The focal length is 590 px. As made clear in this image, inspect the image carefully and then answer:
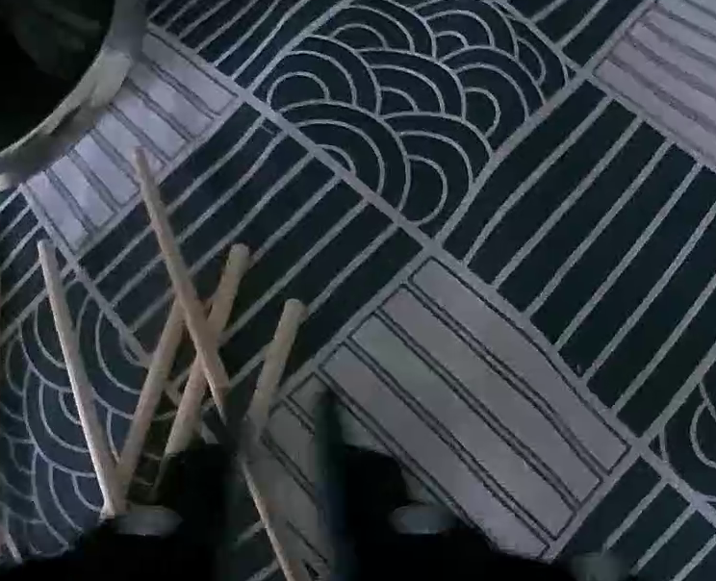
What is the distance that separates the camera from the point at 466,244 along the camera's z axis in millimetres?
148

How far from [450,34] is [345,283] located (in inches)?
3.31

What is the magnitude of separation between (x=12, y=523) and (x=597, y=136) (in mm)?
203

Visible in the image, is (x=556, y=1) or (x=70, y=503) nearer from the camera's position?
(x=70, y=503)

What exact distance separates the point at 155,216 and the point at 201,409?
0.191 ft

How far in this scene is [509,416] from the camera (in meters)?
0.13

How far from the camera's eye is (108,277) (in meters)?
0.16

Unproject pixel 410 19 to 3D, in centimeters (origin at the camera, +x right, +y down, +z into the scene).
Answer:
(1.9, -8.4, 17.1)

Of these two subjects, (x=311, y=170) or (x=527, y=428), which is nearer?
(x=527, y=428)

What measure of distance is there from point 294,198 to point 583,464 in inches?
4.02

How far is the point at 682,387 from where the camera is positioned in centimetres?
12.8

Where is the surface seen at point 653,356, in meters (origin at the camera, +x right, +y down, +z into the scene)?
(0.073, 0.017, 0.132)

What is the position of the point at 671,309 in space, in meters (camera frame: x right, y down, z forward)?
(0.079, 0.005, 0.134)

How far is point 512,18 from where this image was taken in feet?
0.54

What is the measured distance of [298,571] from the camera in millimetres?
131

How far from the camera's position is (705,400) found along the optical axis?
12.6cm

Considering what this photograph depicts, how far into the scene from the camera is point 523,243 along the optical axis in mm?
146

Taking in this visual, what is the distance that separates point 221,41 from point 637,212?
14.1cm

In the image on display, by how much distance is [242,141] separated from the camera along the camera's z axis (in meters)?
0.17

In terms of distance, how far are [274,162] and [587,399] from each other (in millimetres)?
106
